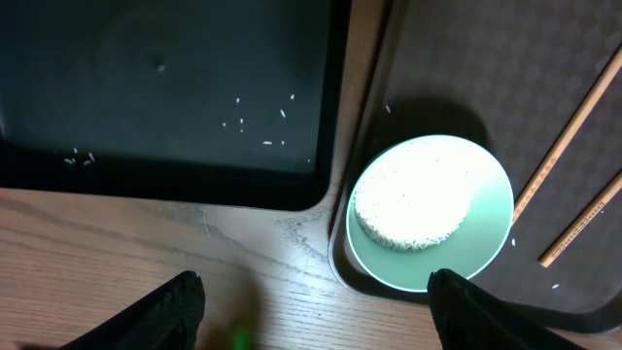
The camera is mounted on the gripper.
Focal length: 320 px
Toward the pale green bowl at x=465, y=253, the black tray at x=128, y=73 must move in the image in this vertical direction: down.
Measured against the pale green bowl at x=465, y=253, the black tray at x=128, y=73 falls to the left in the image.
camera-frame move from the brown tray at x=489, y=66 to the black tray at x=128, y=73: 0.27 metres to the left, 0.01 metres down and 0.00 metres back
